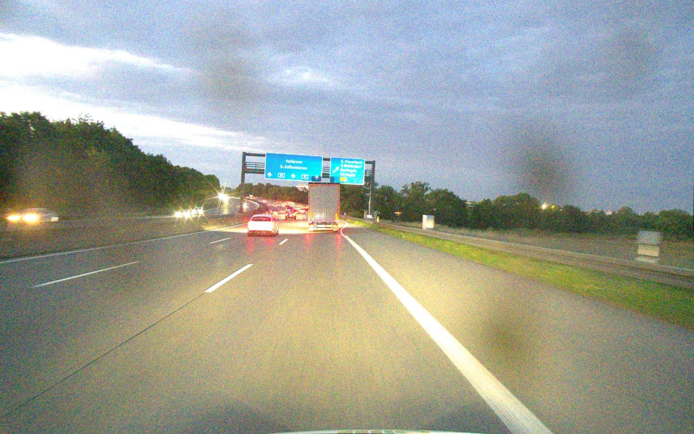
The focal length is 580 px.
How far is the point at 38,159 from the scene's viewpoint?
3003 inches

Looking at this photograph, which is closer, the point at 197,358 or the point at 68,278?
the point at 197,358

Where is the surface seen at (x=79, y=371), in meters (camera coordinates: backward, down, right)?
(-5.64, 1.46, -2.64)

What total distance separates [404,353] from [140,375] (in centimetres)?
282

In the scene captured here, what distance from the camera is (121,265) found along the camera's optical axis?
16.7m

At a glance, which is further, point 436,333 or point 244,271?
point 244,271

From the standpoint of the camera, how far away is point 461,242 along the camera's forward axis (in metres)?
25.5

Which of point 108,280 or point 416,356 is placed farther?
point 108,280

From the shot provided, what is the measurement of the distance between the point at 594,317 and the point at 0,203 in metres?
71.7

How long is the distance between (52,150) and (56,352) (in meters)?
80.6

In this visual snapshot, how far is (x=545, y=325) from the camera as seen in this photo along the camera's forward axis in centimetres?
829

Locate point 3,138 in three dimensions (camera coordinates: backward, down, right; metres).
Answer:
(-67.52, -8.24, -40.45)

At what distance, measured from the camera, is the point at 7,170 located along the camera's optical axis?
6835 cm

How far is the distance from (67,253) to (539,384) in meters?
19.4

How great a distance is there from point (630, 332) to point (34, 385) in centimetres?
715

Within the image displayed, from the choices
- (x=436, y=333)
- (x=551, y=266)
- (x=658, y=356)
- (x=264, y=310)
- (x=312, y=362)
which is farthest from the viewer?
(x=551, y=266)

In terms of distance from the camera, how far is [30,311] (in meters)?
8.87

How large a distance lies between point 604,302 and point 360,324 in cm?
507

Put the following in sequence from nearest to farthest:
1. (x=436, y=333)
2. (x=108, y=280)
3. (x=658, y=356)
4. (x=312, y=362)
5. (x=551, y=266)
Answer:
(x=312, y=362)
(x=658, y=356)
(x=436, y=333)
(x=108, y=280)
(x=551, y=266)

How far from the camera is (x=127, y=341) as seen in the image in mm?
7043

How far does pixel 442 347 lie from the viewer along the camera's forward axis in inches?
271

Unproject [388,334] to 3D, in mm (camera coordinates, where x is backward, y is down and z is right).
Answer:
(-7751, 1535, 473)

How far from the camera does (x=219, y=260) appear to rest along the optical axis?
19.2 metres
